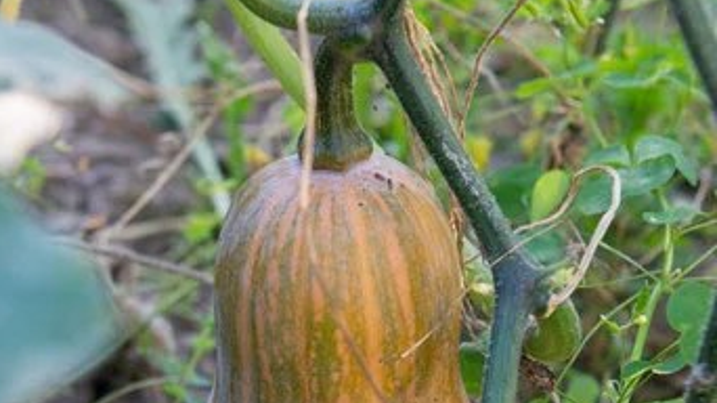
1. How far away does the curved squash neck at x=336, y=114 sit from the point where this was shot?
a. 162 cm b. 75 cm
b
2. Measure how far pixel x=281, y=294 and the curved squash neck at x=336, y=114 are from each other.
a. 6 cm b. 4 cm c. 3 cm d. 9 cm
a
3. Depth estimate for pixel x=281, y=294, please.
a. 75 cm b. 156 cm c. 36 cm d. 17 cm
a
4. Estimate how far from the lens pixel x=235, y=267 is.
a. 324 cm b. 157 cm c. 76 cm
c
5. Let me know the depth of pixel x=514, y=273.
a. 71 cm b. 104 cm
a
